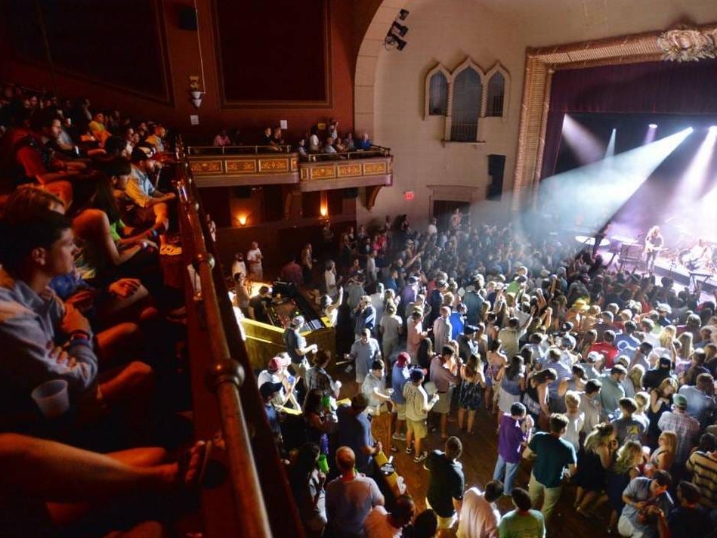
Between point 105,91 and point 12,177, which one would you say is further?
point 105,91

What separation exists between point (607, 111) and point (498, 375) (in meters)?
10.5

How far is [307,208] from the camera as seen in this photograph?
14858 mm

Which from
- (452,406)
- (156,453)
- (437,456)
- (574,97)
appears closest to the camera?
(156,453)

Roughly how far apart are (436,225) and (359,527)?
47.3 ft

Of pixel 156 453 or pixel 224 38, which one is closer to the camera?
pixel 156 453

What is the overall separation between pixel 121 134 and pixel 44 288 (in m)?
8.78

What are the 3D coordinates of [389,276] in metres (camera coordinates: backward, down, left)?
(-8.70, 0.14, -0.63)

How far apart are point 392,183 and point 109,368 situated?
47.3 feet

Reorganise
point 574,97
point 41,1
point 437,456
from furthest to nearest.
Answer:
point 574,97 > point 41,1 > point 437,456

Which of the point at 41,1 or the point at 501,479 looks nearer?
the point at 501,479

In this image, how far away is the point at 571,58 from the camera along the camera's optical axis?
511 inches

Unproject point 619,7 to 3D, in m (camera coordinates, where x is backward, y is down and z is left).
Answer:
(-10.27, -6.37, -6.35)

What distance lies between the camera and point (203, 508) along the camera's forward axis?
140 cm

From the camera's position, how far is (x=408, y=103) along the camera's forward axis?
15805 mm

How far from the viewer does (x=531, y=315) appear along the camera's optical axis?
6.85 m

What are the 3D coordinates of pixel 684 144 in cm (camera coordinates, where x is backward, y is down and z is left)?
(-1293, -385, -1011)

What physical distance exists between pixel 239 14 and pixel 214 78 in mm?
1904

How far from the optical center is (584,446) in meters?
4.39

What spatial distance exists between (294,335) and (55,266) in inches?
160

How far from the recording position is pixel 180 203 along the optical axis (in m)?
3.79

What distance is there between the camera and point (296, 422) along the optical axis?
14.6 ft

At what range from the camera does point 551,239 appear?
14.2m
